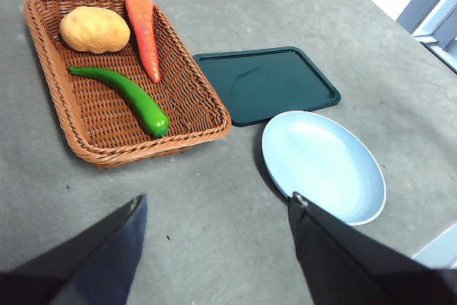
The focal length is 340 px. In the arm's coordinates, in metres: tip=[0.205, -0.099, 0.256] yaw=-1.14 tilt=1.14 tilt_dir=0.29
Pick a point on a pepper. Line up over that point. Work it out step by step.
Pepper: at (126, 96)
Spot straight below the gripper: below the picture
Error right in the picture ≈ -0.062 m
Error up in the picture ≈ 0.273 m
Picture right, in the arm's axes = (cos(yaw), sin(yaw)) = (cos(-1.14), sin(-1.14)) = (0.418, -0.909)
Picture up, in the arm's axes = (-sin(yaw), cos(yaw)) = (0.909, 0.418)
Move = error right · picture right + error up · picture up = -0.062 · (0.418, -0.909) + 0.273 · (0.909, 0.418) = (0.222, 0.170) m
Target = tip + move = (0.205, -0.099) + (0.222, 0.170) = (0.427, 0.071) m
Distance to move = √(0.222² + 0.170²) = 0.280 m
Lined up before moving (within 0.02 m)? 0.280 ≥ 0.02, so no
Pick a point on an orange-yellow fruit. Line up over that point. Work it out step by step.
Orange-yellow fruit: at (93, 28)
Spot straight below the gripper: below the picture
Error right in the picture ≈ -0.124 m
Error up in the picture ≈ 0.353 m
Picture right, in the arm's axes = (cos(yaw), sin(yaw)) = (cos(-1.14), sin(-1.14)) = (0.418, -0.909)
Picture up, in the arm's axes = (-sin(yaw), cos(yaw)) = (0.909, 0.418)
Move = error right · picture right + error up · picture up = -0.124 · (0.418, -0.909) + 0.353 · (0.909, 0.418) = (0.269, 0.260) m
Target = tip + move = (0.205, -0.099) + (0.269, 0.260) = (0.474, 0.161) m
Distance to move = √(0.269² + 0.260²) = 0.374 m
Lined up before moving (within 0.02 m)? 0.374 ≥ 0.02, so no
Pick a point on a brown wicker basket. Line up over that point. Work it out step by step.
Brown wicker basket: at (55, 99)
Spot straight below the gripper: below the picture
Error right in the picture ≈ -0.127 m
Error up in the picture ≈ 0.209 m
Picture right, in the arm's axes = (cos(yaw), sin(yaw)) = (cos(-1.14), sin(-1.14)) = (0.418, -0.909)
Picture up, in the arm's axes = (-sin(yaw), cos(yaw)) = (0.909, 0.418)
Move = error right · picture right + error up · picture up = -0.127 · (0.418, -0.909) + 0.209 · (0.909, 0.418) = (0.137, 0.203) m
Target = tip + move = (0.205, -0.099) + (0.137, 0.203) = (0.342, 0.104) m
Distance to move = √(0.137² + 0.203²) = 0.245 m
Lined up before moving (within 0.02 m)? 0.245 ≥ 0.02, so no
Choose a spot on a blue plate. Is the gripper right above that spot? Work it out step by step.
Blue plate: at (324, 165)
Spot straight below the gripper: below the picture
Error right in the picture ≈ 0.245 m
Error up in the picture ≈ 0.260 m
Picture right, in the arm's axes = (cos(yaw), sin(yaw)) = (cos(-1.14), sin(-1.14)) = (0.418, -0.909)
Picture up, in the arm's axes = (-sin(yaw), cos(yaw)) = (0.909, 0.418)
Move = error right · picture right + error up · picture up = 0.245 · (0.418, -0.909) + 0.260 · (0.909, 0.418) = (0.339, -0.114) m
Target = tip + move = (0.205, -0.099) + (0.339, -0.114) = (0.544, -0.213) m
Distance to move = √(0.339² + (-0.114)²) = 0.358 m
Lined up (within 0.02 m)? 0.358 ≥ 0.02, so no
